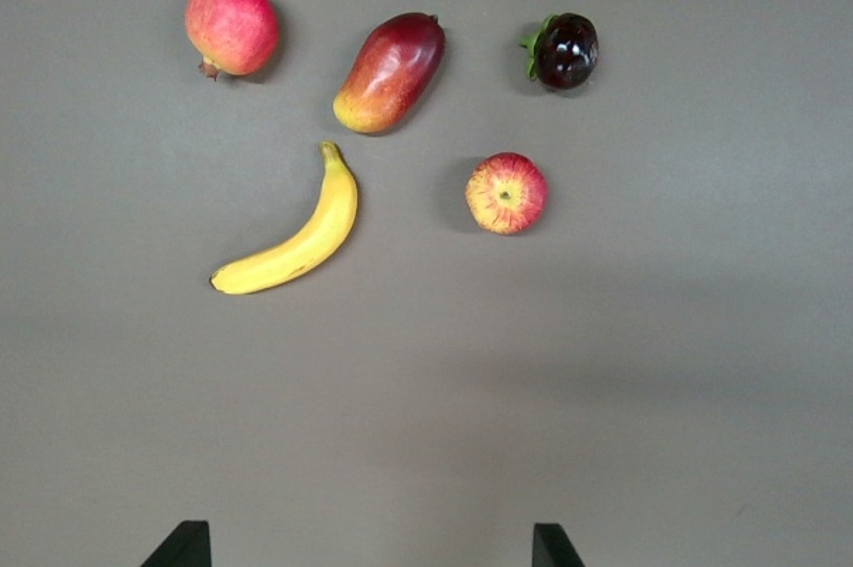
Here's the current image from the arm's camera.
Assuming the camera doesn't move, which way should the banana be pushed sideways so it sits in the horizontal centre of the image?
Answer: right
Which way along the image's horizontal axis does the apple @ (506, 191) need to go to meet the banana? Reply with left or right.
Answer: left
Can you tell me whether moving the gripper 70 centimetres forward would bring its fingertips beyond the banana? Yes or no?
Answer: Yes
Does moving the gripper forward 20 centimetres result in the fingertips passing the apple? Yes or no?
Answer: No
